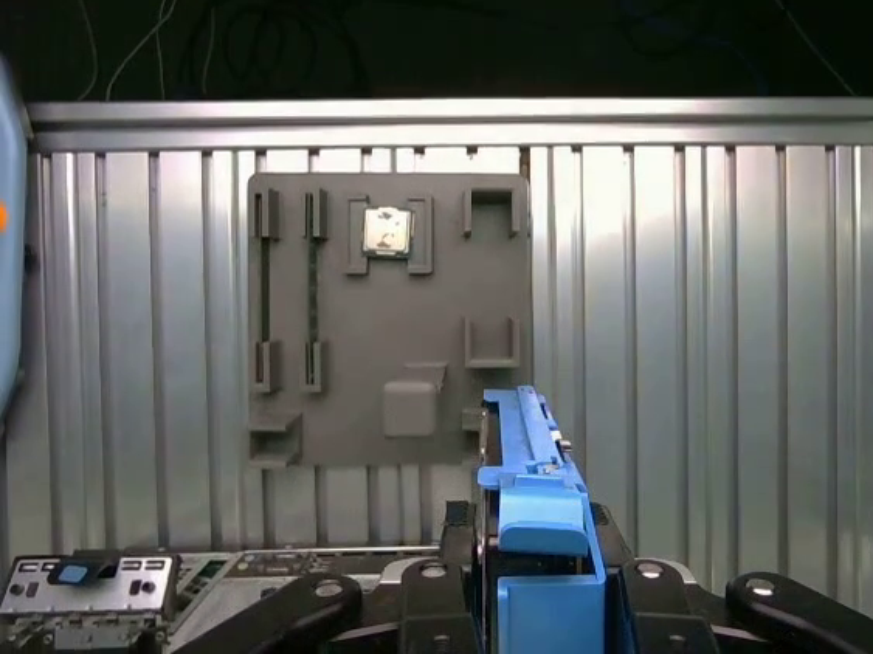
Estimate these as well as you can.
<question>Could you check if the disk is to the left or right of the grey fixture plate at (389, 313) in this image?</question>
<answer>right</answer>
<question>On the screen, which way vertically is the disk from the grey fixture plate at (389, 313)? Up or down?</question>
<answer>down</answer>
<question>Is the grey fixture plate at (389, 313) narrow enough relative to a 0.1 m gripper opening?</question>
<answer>no</answer>
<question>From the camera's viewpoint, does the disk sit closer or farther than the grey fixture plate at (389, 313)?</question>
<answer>closer</answer>
